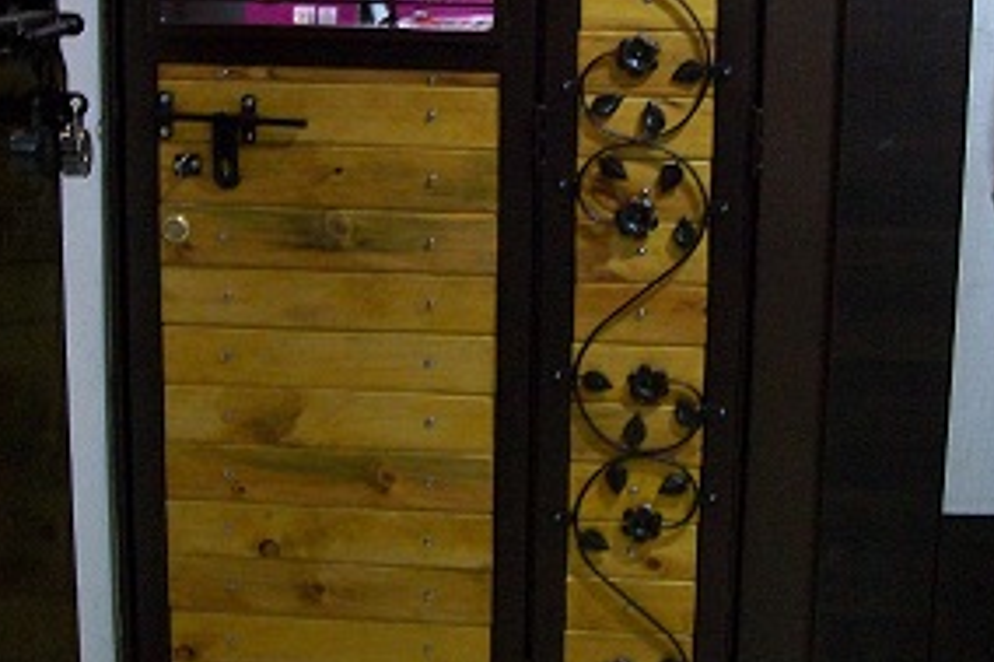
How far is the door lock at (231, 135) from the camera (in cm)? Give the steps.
Edge pixels: (156, 122), (307, 126)
Actual span ≈ 23.3 cm
Span in pixels = √((307 - 156)² + (126 - 122)²) = 151 px
Focal length ≈ 1570 px
Distance = focal length × actual span / span in pixels = 1570 × 23.3 / 151 = 242.3 cm
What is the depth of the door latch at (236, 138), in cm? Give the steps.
Edge pixels: (156, 121), (307, 126)
Actual span ≈ 23.4 cm
Span in pixels = √((307 - 156)² + (126 - 121)²) = 151 px
Distance = focal length × actual span / span in pixels = 1570 × 23.4 / 151 = 243.3 cm
